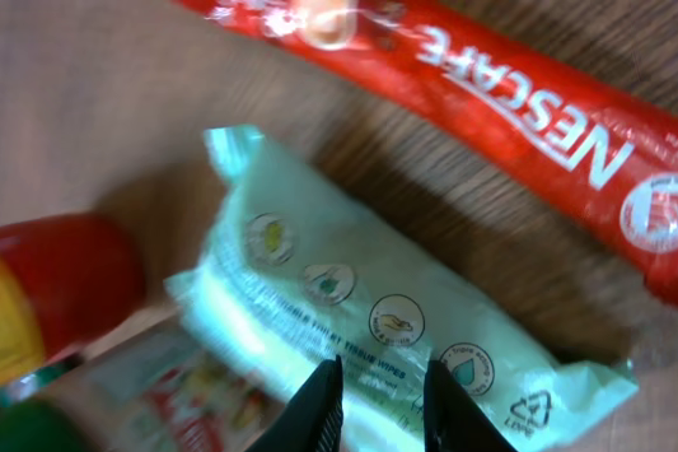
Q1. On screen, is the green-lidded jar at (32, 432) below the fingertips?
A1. Yes.

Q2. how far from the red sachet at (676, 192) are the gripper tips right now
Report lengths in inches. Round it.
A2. It's 3 inches.

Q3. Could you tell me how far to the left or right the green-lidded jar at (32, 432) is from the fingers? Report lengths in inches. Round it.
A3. It's 4 inches left.

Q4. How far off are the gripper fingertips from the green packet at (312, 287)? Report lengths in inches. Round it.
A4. 1 inch.

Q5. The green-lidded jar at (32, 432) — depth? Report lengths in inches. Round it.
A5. 5 inches.

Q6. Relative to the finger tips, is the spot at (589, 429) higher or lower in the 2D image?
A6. In the 2D image, the spot at (589, 429) appears lower than the finger tips.

